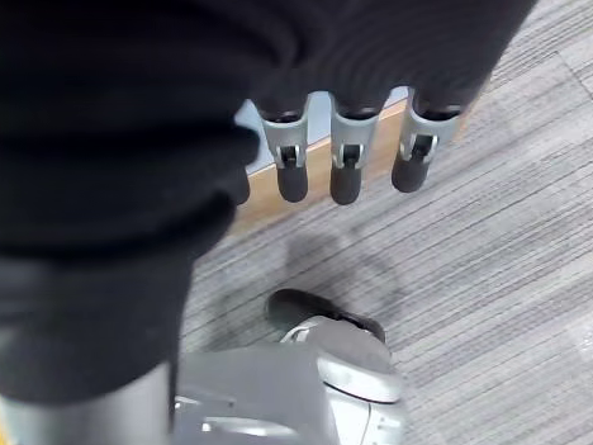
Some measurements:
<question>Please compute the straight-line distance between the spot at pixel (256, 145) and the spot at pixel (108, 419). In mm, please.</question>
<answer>~85 mm</answer>
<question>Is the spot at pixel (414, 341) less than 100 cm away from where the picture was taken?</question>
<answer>yes</answer>
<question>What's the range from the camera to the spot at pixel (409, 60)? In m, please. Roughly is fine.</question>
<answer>~0.10 m</answer>
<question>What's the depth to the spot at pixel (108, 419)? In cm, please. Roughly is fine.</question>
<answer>~11 cm</answer>
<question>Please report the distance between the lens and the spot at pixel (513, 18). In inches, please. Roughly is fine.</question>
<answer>~3 in</answer>
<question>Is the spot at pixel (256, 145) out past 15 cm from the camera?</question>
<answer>no</answer>
